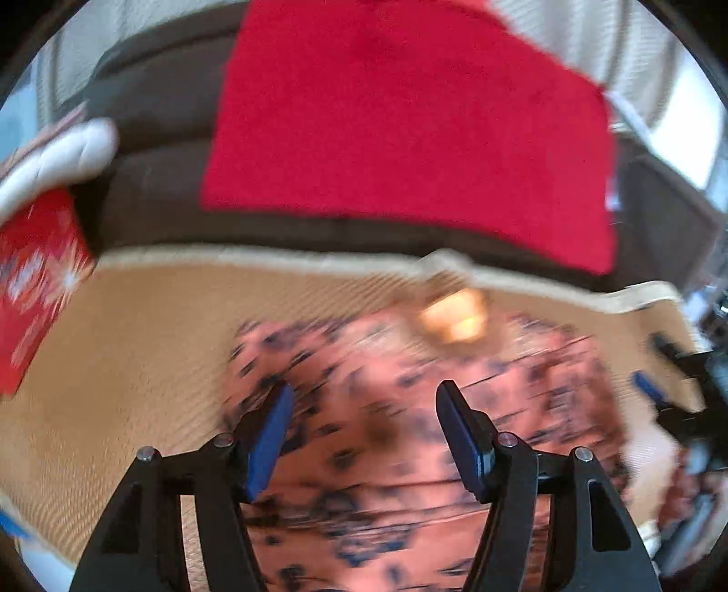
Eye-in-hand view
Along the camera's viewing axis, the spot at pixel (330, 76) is 31 centimeters out.
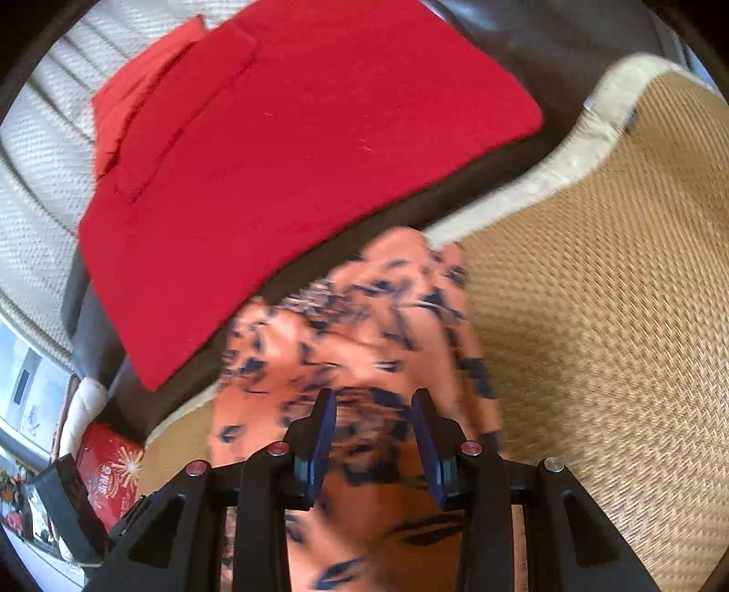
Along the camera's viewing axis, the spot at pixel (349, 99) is 28 centimeters out.
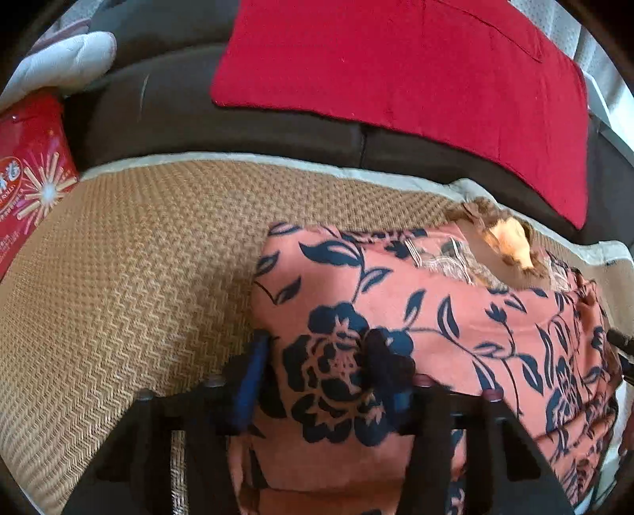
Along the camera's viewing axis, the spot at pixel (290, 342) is 11 centimeters out.
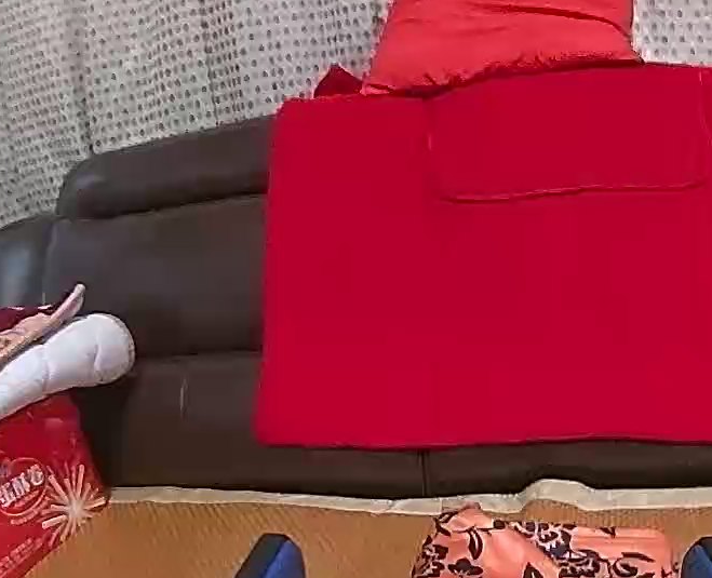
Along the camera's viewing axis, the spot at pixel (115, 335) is 88 centimeters out.
